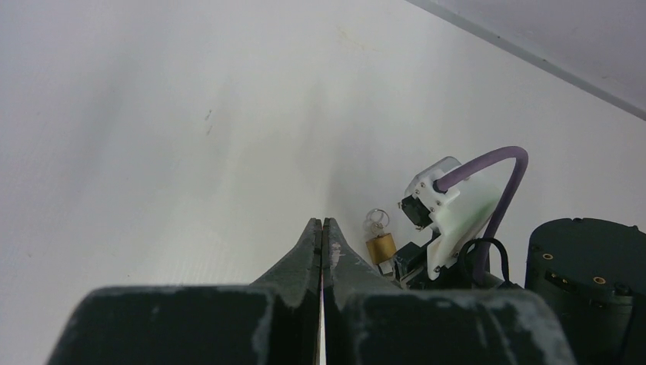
**Question:** Estimate how far from the lens the spot at pixel (142, 277) is. In millimetres, please. Roughly is fine.
**Answer:** 301 mm.

**Question:** Estimate how far from the lens the spot at pixel (381, 256) is. In millimetres, please. Roughly is fine.
**Answer:** 359 mm.

**Question:** Estimate how far from the lens the spot at pixel (233, 175) is. In millimetres, please. Roughly is fine.
**Answer:** 339 mm.

**Question:** Estimate how far from the lens the spot at pixel (559, 156) is. In millimetres, please. Roughly is fine.
**Answer:** 481 mm.

**Question:** Estimate how far from the lens the spot at pixel (525, 220) is. In millimetres, please. Roughly is fine.
**Answer:** 443 mm.

**Question:** Estimate how far from the lens the spot at pixel (124, 199) is. In millimetres, please. Roughly is fine.
**Answer:** 307 mm.

**Question:** please estimate depth for the spot at pixel (294, 39)
In millimetres, please. Roughly is fine.
**Answer:** 383 mm.

**Question:** Q: distance between the spot at pixel (381, 256) and the spot at pixel (294, 39) (millimetres)? Roughly is fine.
**Answer:** 264 mm.

